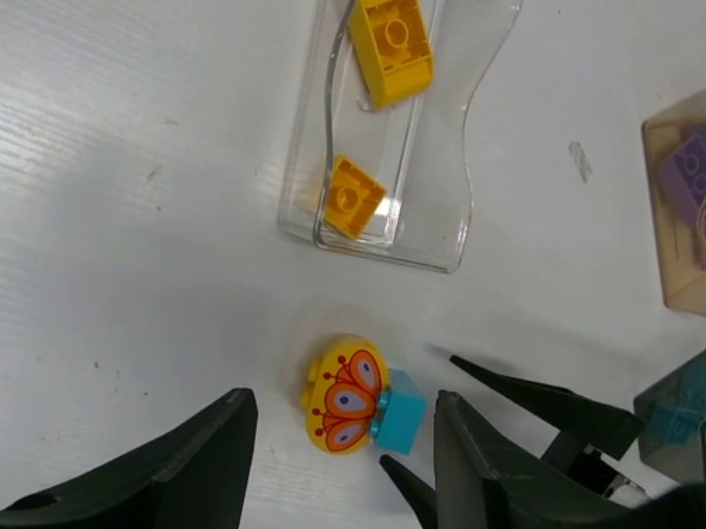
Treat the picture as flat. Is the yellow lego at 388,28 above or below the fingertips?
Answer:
above
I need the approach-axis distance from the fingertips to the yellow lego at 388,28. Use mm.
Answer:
208
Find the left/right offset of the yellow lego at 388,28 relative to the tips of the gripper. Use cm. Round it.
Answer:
2 right
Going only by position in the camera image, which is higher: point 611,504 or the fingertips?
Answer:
the fingertips
